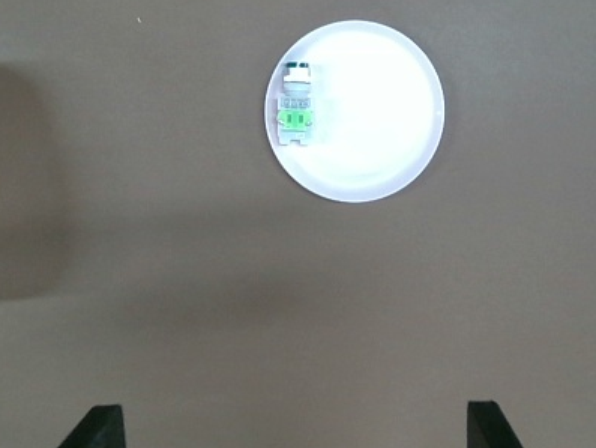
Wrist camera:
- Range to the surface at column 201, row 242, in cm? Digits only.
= 64.4
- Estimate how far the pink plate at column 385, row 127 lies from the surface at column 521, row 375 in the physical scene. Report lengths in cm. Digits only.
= 31.7
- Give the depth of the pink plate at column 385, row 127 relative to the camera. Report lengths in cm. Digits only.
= 60.0
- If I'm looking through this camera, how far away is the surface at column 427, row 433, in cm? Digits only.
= 66.3
